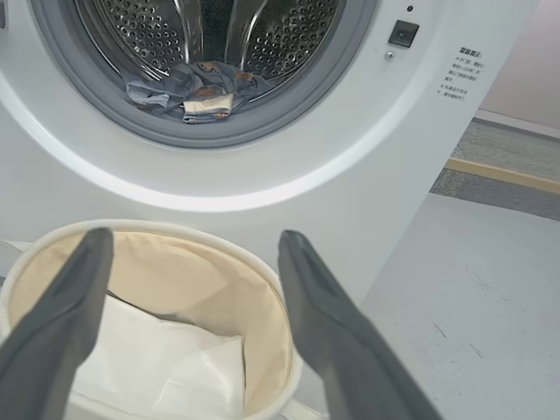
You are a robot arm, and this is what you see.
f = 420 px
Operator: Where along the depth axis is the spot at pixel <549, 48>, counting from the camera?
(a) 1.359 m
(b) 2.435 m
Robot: a
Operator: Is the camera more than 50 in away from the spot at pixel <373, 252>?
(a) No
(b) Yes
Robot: a
